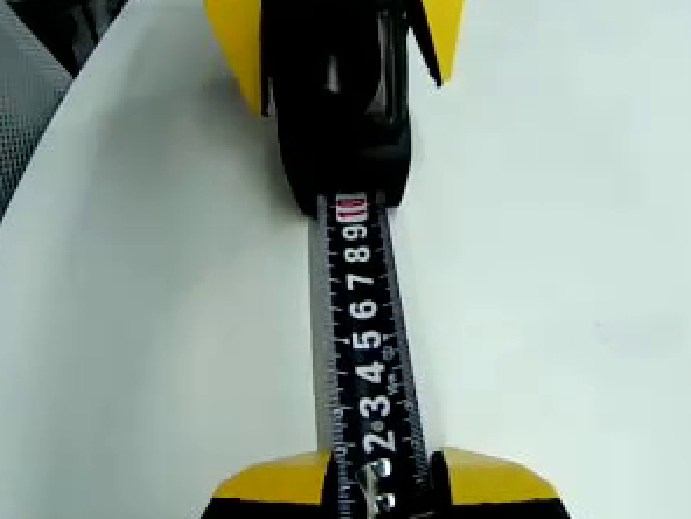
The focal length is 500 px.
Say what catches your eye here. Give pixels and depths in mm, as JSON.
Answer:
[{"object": "black tape measure case", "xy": [337, 85], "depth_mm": 139}]

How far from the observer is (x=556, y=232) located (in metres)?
0.168

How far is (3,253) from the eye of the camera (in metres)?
0.182

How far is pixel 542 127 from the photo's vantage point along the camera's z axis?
0.661ft

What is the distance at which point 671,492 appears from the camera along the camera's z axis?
0.111 meters

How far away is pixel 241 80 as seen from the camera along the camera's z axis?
16.4 cm

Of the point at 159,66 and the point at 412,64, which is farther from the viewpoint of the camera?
the point at 159,66

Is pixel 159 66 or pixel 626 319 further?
pixel 159 66

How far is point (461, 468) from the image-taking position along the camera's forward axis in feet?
0.309

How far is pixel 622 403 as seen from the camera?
13.0 cm

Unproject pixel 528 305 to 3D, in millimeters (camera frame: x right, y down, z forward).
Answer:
(59, 15, 153)

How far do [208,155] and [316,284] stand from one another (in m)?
0.083

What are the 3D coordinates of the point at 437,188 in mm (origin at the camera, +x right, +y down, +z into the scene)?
(35, -27, 184)

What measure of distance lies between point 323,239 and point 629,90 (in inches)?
7.20

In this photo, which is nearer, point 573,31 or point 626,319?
point 626,319

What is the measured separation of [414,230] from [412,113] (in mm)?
66

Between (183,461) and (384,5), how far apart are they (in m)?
0.147

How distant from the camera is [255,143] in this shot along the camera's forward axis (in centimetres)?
20.7
